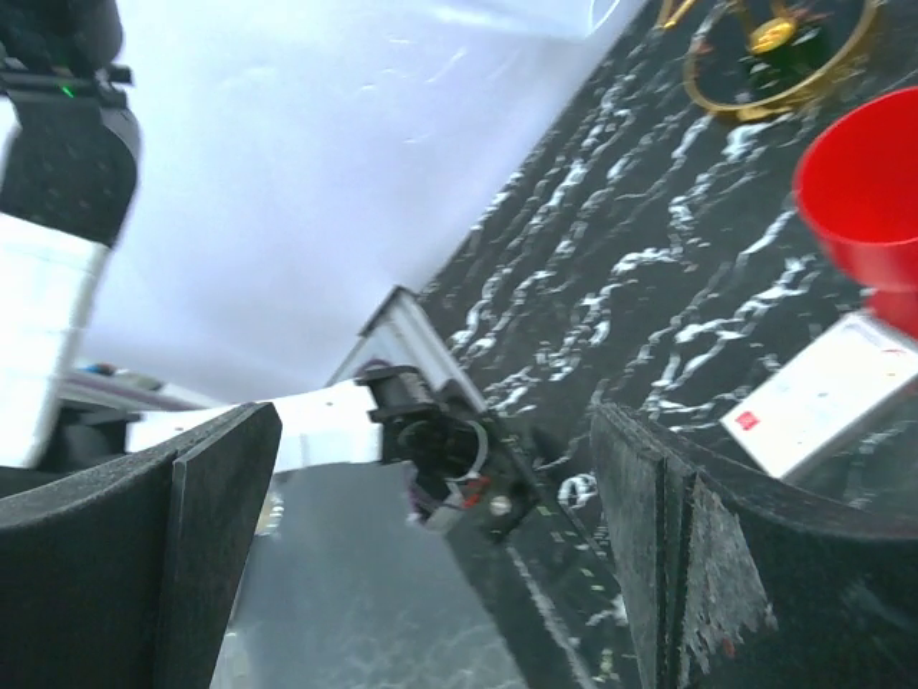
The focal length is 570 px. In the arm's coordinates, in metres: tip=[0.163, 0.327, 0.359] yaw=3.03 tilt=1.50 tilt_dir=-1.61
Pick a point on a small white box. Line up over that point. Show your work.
Small white box: pixel (855, 369)
Spot straight below the gripper: (815, 586)
Gap right in the picture ≈ 0.074 m
Gap up in the picture ≈ 0.113 m
Picture right, in the arm's axes = (cos(yaw), sin(yaw)) = (cos(3.03), sin(3.03)) = (-0.994, 0.111)
Picture up, in the arm's axes = (-sin(yaw), cos(yaw)) = (-0.111, -0.994)
Move = gap right * picture right + gap up * picture up = 0.074 * (-0.994, 0.111) + 0.113 * (-0.111, -0.994) = (-0.086, -0.104) m
Goal = tip + move = (0.163, 0.327) + (-0.086, -0.104) = (0.077, 0.223) m
Length of the move = sqrt((-0.086)^2 + (-0.104)^2) = 0.135 m
Lined up before moving (within 0.02 m)? 0.135 >= 0.02, so no
